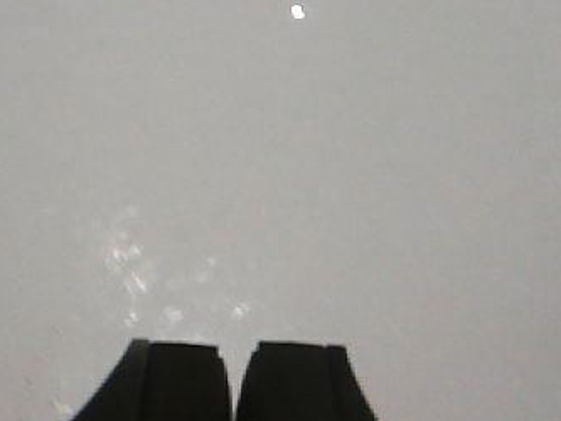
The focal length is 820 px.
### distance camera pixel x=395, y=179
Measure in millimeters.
461

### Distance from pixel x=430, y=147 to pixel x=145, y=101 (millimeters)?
181

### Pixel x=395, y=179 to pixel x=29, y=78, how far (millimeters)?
259

